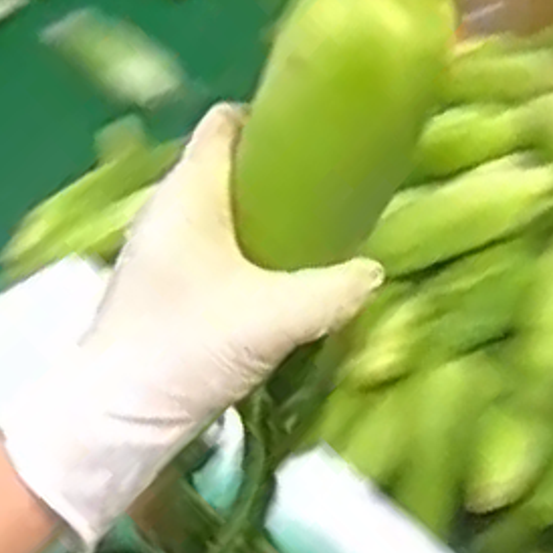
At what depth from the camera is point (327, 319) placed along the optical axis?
0.42 meters

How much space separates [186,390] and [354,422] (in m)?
0.66

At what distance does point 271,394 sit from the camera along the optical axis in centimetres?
47.5

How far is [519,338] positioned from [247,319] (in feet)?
1.95

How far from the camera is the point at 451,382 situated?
100.2 centimetres

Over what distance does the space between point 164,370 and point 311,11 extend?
129mm

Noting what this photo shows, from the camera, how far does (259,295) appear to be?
409mm

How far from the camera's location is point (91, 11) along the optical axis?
5.323ft

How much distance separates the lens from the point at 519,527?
0.93 meters

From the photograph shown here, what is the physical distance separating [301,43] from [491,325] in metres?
0.63

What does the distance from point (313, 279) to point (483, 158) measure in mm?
714

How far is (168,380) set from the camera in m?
0.40

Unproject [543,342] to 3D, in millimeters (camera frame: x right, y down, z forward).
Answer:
(214, 53, 932)

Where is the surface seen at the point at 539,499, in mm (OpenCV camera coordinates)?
(196, 166, 869)

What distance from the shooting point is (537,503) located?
87.8cm

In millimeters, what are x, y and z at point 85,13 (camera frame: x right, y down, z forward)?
(-255, -355, 1606)

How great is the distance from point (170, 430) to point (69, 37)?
121.6cm

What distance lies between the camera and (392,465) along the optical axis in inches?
39.93
